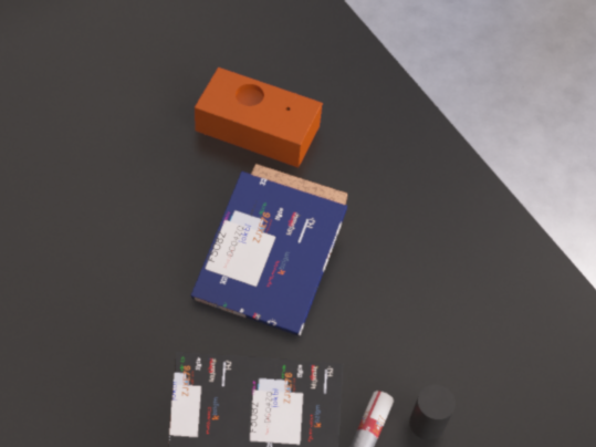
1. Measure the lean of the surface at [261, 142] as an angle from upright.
about 0°
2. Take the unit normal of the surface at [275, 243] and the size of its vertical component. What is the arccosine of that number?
about 13°
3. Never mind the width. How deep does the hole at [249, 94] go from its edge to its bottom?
about 7 millimeters
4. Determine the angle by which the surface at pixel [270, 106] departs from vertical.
about 90°
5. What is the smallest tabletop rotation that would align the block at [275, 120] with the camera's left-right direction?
about 22°
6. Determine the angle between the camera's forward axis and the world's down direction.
about 33°
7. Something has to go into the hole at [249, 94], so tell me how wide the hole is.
about 29 millimeters
